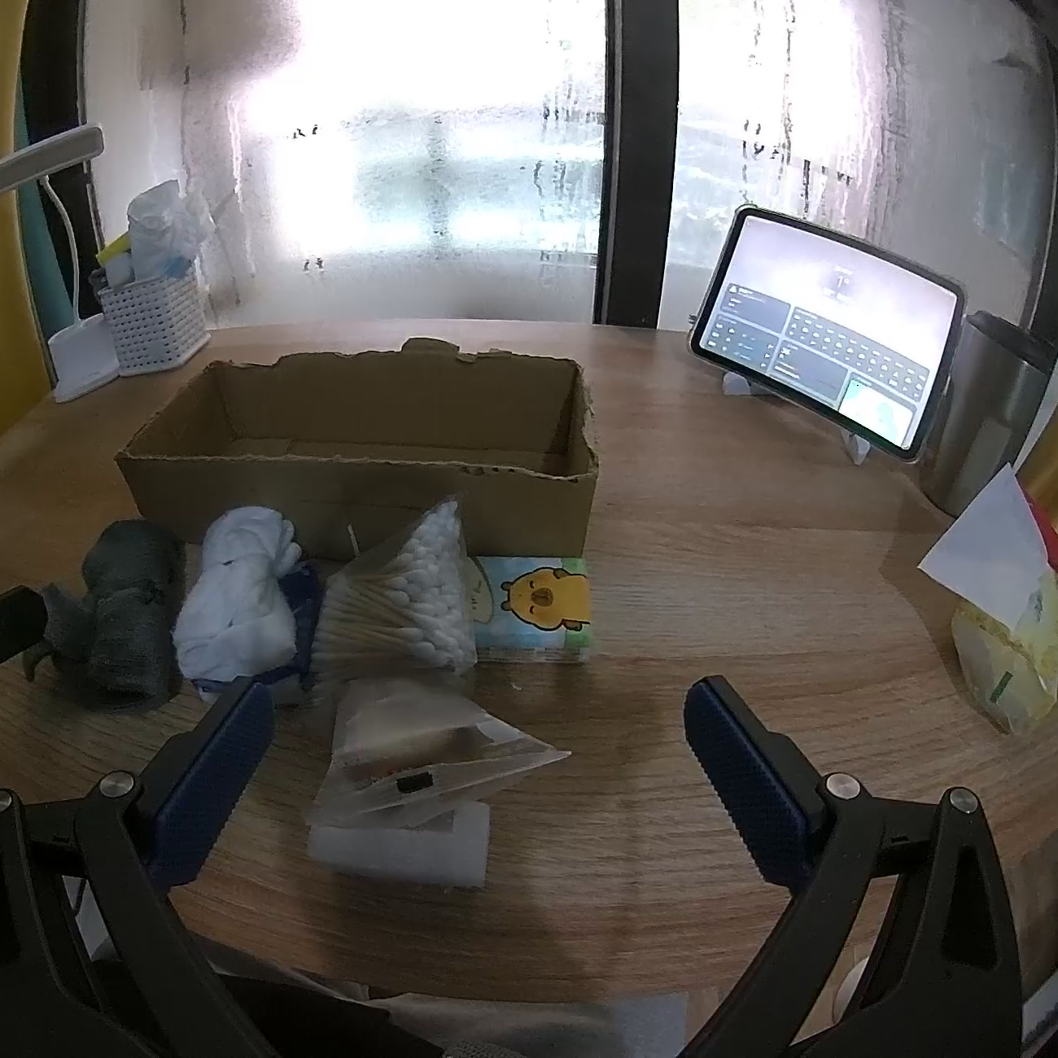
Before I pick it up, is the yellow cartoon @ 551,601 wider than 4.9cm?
no
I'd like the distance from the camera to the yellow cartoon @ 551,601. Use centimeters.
21.2
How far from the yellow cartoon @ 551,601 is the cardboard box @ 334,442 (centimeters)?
20.8
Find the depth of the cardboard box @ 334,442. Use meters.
0.341
